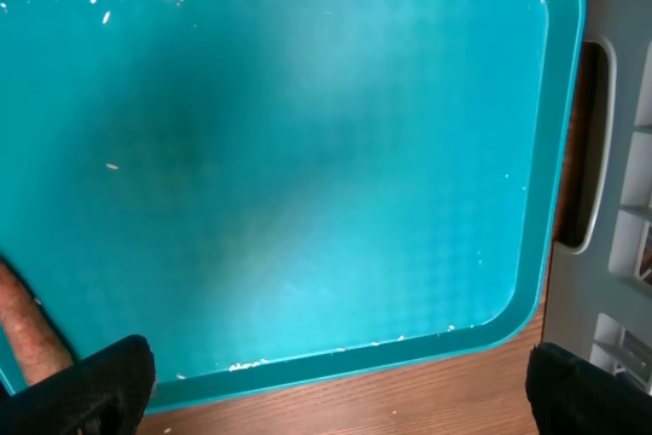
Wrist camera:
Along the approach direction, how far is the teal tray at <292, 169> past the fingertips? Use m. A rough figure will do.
Projected onto the approach axis, the distance from the fingertips to the teal tray at <292, 169> comes to 0.18 metres.

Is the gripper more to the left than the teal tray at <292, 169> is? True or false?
False.

